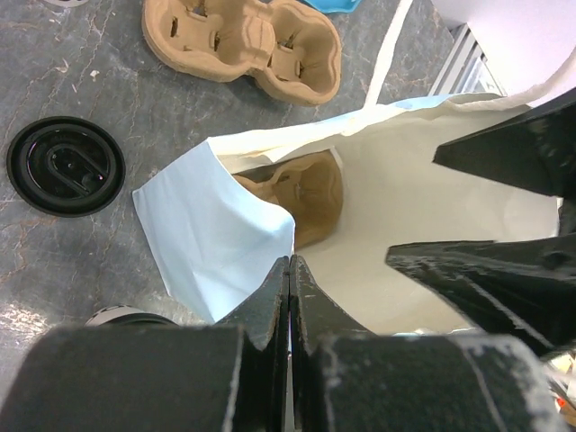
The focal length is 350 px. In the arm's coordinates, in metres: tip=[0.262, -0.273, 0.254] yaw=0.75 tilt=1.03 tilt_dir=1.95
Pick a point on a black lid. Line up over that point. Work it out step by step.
Black lid: pixel (65, 162)
Going straight down, the gripper lands at: (166, 244)
Offset right in the picture ≈ -0.090 m
Offset up in the picture ≈ 0.073 m
Picture right, in the arm's axes = (cos(yaw), sin(yaw)) = (cos(0.75), sin(0.75)) = (0.732, 0.682)
Picture up, in the arm's axes = (-sin(yaw), cos(yaw)) = (-0.682, 0.732)
Move = offset right × picture right + offset up × picture up = -0.090 × (0.732, 0.682) + 0.073 × (-0.682, 0.732) = (-0.116, -0.008) m
New position = tip + move = (0.262, -0.273) + (-0.116, -0.008) = (0.146, -0.281) m
Length of the move = √((-0.116)² + (-0.008)²) = 0.116 m
Lined up before moving (within 0.02 m)? 0.116 ≥ 0.02, so no
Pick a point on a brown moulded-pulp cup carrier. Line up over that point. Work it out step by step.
Brown moulded-pulp cup carrier: pixel (178, 26)
Going straight down, the gripper lands at: (166, 244)
Offset right in the picture ≈ 0.003 m
Offset up in the picture ≈ 0.217 m
Picture right, in the arm's axes = (cos(yaw), sin(yaw)) = (cos(0.75), sin(0.75)) = (0.732, 0.682)
Picture up, in the arm's axes = (-sin(yaw), cos(yaw)) = (-0.682, 0.732)
Move = offset right × picture right + offset up × picture up = 0.003 × (0.732, 0.682) + 0.217 × (-0.682, 0.732) = (-0.146, 0.161) m
New position = tip + move = (0.262, -0.273) + (-0.146, 0.161) = (0.116, -0.112) m
Length of the move = √((-0.146)² + 0.161²) = 0.217 m
Lined up before moving (within 0.02 m)? 0.217 ≥ 0.02, so no
